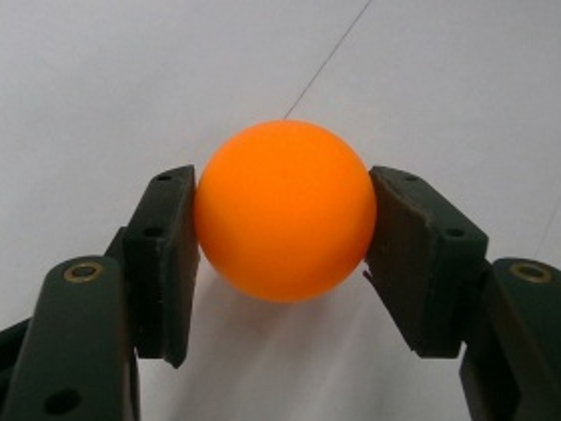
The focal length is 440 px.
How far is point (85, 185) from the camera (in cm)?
13.6
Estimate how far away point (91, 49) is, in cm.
15.4
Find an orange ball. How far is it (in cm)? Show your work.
Location: (285, 195)
Opposite edges: (221, 146), (349, 274)
Apparent size = sqrt((349 - 221)**2 + (274 - 146)**2) = 181 px
Actual size ~ 4.0 cm
Depth = focal length * actual size / apparent size = 440 * 4.0 / 181 = 9.7 cm
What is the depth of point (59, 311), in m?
0.07
